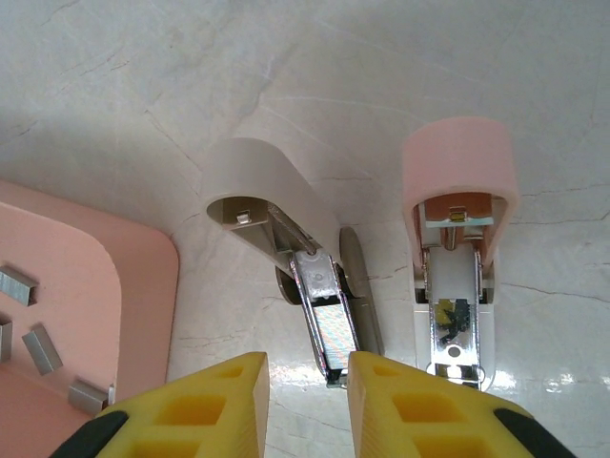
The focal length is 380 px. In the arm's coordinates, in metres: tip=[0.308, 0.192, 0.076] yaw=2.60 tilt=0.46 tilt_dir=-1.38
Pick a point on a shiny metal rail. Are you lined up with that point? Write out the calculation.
Shiny metal rail: pixel (324, 325)
Going straight down, the gripper lands at: (345, 312)
Offset right in the image ~ -0.008 m
Offset up in the image ~ -0.006 m
Image right, in the arm's axes = (cos(yaw), sin(yaw)) = (cos(2.60), sin(2.60)) = (-0.857, 0.516)
Image up, in the arm's axes = (-sin(yaw), cos(yaw)) = (-0.516, -0.857)
Move = offset right * image right + offset up * image up = -0.008 * (-0.857, 0.516) + (-0.006) * (-0.516, -0.857) = (0.010, 0.001) m
Goal = tip + move = (0.308, 0.192) + (0.010, 0.001) = (0.318, 0.193) m
Distance to move = sqrt(0.010**2 + 0.001**2) = 0.010 m
Lined up (within 0.02 m)? 0.010 < 0.02, so yes
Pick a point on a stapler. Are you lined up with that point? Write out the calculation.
Stapler: pixel (272, 182)
Going straight down, the gripper lands at: (345, 312)
Offset right in the image ~ -0.008 m
Offset up in the image ~ 0.046 m
Image right, in the arm's axes = (cos(yaw), sin(yaw)) = (cos(2.60), sin(2.60)) = (-0.857, 0.516)
Image up, in the arm's axes = (-sin(yaw), cos(yaw)) = (-0.516, -0.857)
Move = offset right * image right + offset up * image up = -0.008 * (-0.857, 0.516) + 0.046 * (-0.516, -0.857) = (-0.017, -0.044) m
Goal = tip + move = (0.308, 0.192) + (-0.017, -0.044) = (0.291, 0.148) m
Distance to move = sqrt((-0.017)**2 + (-0.044)**2) = 0.047 m
Lined up (within 0.02 m)? 0.047 >= 0.02, so no
